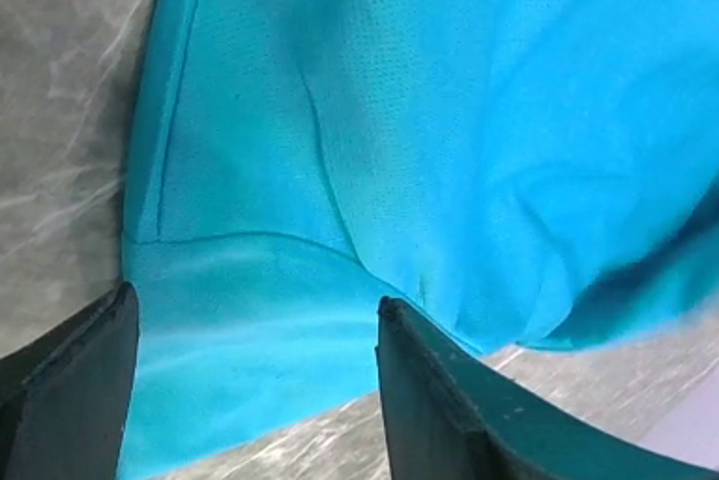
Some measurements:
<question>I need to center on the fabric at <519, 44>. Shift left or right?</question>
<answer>right</answer>
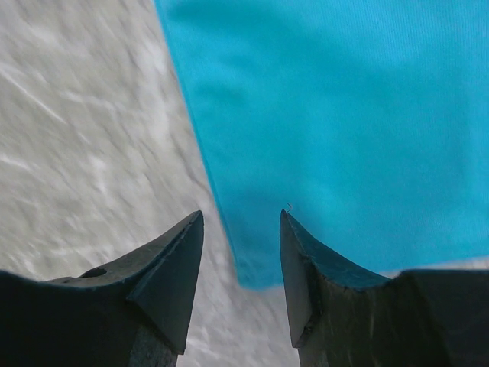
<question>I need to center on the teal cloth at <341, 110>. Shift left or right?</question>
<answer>right</answer>
